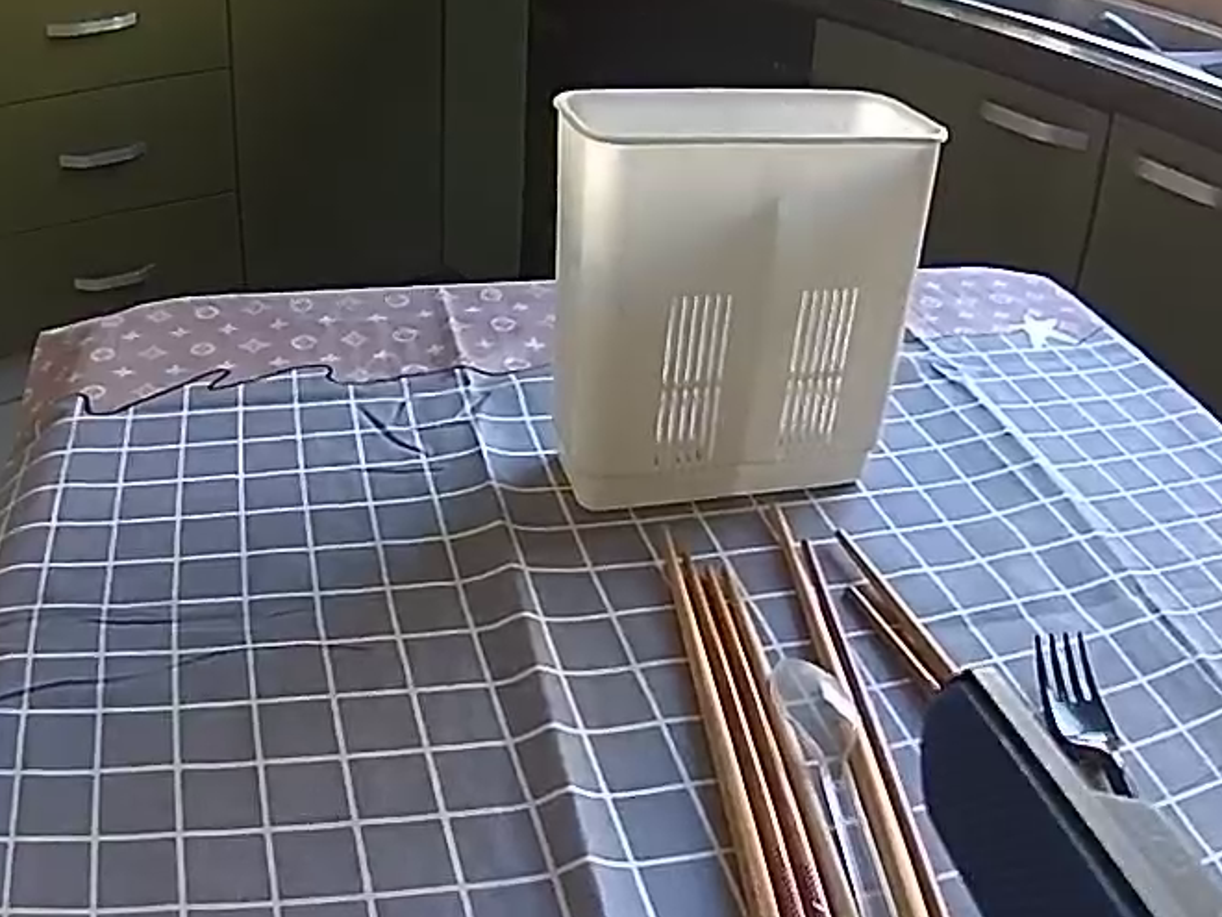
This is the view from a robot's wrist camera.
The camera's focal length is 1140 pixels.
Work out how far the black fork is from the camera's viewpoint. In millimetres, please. 347 mm
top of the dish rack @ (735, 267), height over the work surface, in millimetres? 156 mm
